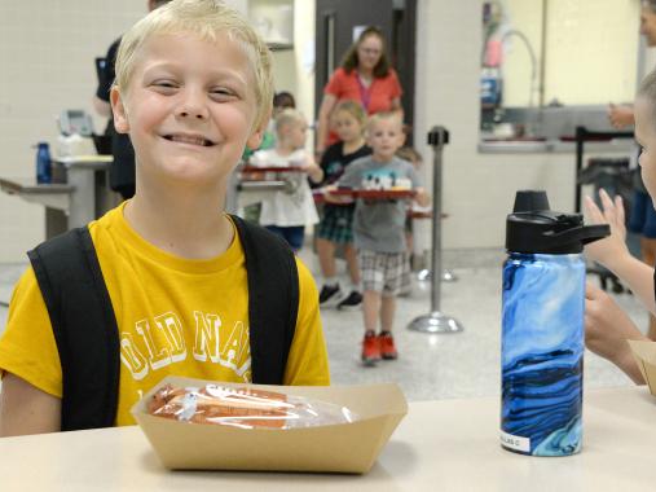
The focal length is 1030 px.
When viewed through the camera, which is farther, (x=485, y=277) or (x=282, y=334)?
(x=485, y=277)

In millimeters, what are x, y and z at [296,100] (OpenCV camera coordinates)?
(-279, -1310, 9250)

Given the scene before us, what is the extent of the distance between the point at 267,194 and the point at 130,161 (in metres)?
1.00

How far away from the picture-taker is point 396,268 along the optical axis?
451 cm

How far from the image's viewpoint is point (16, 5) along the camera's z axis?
20.8 feet

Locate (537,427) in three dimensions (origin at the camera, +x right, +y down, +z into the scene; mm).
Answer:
(182, 158, 893)

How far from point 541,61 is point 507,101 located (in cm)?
41

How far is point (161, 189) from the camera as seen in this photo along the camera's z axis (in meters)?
1.34

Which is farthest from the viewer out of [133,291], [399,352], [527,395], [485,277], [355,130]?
[485,277]

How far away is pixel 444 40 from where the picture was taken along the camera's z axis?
7433 mm

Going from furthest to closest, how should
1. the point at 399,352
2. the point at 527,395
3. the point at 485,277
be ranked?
the point at 485,277 → the point at 399,352 → the point at 527,395

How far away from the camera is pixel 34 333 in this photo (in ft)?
3.98

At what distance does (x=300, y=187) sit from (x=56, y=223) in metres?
1.34

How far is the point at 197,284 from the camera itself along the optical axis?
1.32 metres

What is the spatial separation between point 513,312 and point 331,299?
497 centimetres

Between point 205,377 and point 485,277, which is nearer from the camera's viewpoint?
point 205,377

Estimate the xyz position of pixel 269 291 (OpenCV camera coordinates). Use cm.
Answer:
(-8, 6, 133)

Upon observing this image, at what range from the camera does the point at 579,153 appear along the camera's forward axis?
22.9 feet

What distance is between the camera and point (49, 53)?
6462mm

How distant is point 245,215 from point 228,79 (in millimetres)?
4776

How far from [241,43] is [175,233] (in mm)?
261

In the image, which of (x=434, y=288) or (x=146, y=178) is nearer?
(x=146, y=178)

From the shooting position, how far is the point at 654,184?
1453mm
